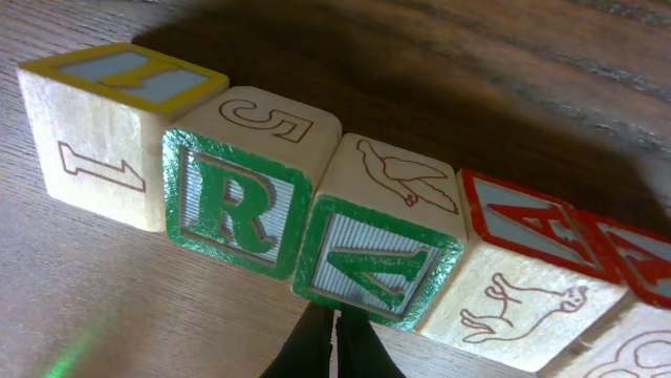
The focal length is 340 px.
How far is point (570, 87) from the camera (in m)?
0.073
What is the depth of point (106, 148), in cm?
6.7
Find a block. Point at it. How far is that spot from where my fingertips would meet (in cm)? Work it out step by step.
Where the fingertips would meet: at (331, 313), depth ≈ 9.5 cm
Block: at (108, 92), depth ≈ 6.3 cm
Forward = object depth − fingertip depth = 6.3 − 9.5 = -3.2 cm
Right of the fingertips ≈ -4.2 cm
Down from the fingertips ≈ -5.3 cm
Straight-line distance = √(forward² + right² + down²) = √((-3.2)² + (-4.2)² + (-5.3)²) = 7.5 cm
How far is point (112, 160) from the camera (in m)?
0.068
